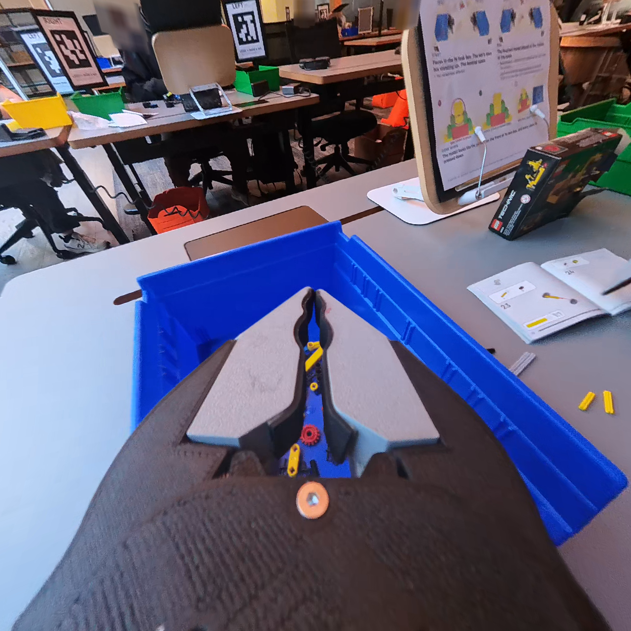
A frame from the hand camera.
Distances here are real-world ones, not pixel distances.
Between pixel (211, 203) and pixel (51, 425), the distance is 91.0 inches.
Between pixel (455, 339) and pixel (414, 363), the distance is 4.8 inches.
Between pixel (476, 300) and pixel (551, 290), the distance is 3.0 inches.
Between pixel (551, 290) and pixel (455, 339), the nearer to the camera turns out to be pixel (455, 339).
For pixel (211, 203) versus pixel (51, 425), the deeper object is pixel (211, 203).
